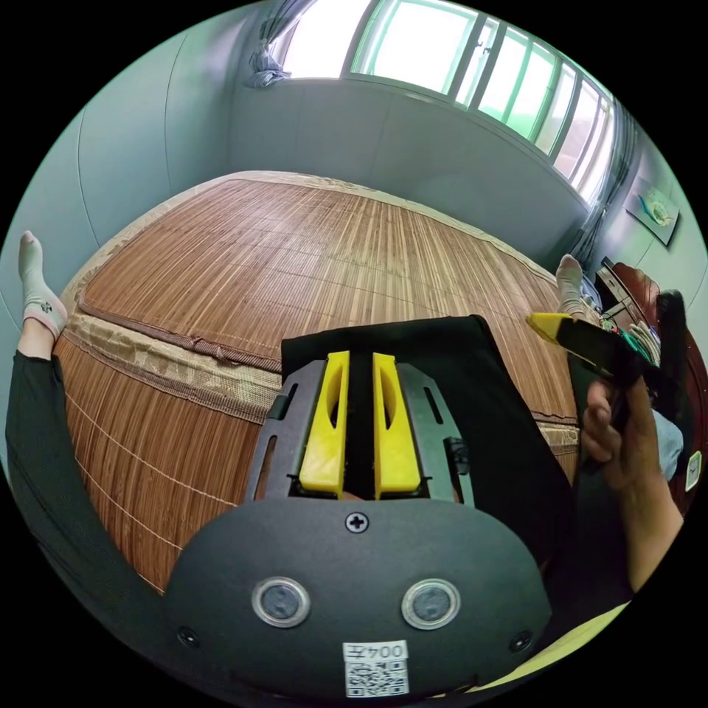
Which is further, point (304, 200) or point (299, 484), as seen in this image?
point (304, 200)

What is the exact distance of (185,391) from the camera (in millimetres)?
178

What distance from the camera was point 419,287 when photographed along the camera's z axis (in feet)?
1.207

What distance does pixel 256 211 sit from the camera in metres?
0.436

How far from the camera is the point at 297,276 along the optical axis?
317 mm

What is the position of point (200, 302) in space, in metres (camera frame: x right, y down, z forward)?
(-0.227, -0.084, 0.248)

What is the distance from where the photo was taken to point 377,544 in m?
0.040

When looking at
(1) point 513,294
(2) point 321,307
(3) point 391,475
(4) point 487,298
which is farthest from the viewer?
(1) point 513,294

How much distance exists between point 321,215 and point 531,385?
621 mm

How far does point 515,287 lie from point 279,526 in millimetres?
760

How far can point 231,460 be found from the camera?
159mm

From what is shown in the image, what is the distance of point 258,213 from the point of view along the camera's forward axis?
428mm

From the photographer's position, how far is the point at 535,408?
0.277m

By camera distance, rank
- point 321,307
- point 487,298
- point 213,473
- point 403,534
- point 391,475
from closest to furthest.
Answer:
point 403,534
point 391,475
point 213,473
point 321,307
point 487,298

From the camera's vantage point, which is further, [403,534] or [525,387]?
[525,387]

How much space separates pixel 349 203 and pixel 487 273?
47.8 cm

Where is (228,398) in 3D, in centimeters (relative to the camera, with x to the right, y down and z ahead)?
(-12.9, 3.8, 18.6)

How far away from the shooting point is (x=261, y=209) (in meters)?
0.445

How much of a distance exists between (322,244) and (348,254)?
0.197ft

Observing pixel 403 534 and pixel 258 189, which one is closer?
pixel 403 534

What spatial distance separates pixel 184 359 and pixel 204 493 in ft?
0.503

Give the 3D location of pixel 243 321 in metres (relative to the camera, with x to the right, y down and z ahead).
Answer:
(-0.147, -0.051, 0.246)

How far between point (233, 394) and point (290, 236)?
354 millimetres
